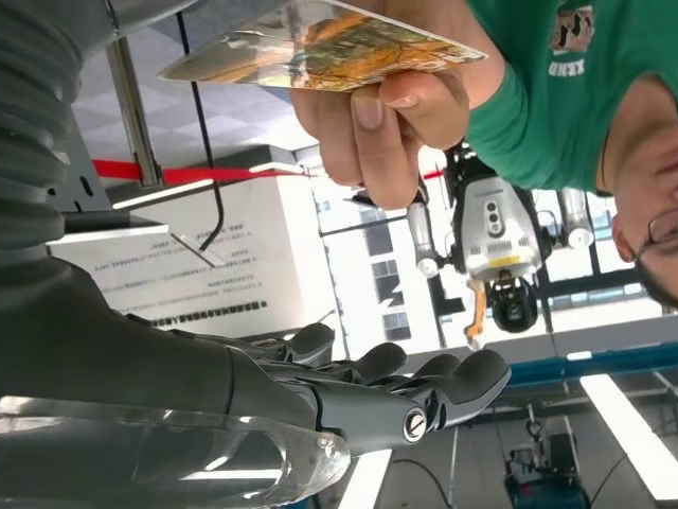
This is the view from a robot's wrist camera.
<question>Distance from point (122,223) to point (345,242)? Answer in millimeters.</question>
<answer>About 3443 mm apart.</answer>
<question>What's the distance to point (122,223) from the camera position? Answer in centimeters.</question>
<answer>Looks like 113.9 cm.</answer>
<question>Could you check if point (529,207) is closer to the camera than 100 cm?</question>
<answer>No</answer>
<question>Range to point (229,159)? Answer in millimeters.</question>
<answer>Point (229,159) sits about 4587 mm away.</answer>
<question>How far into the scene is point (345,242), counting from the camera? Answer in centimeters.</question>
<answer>The camera is 452.9 cm from point (345,242).</answer>
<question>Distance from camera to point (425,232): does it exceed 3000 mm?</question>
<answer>No</answer>
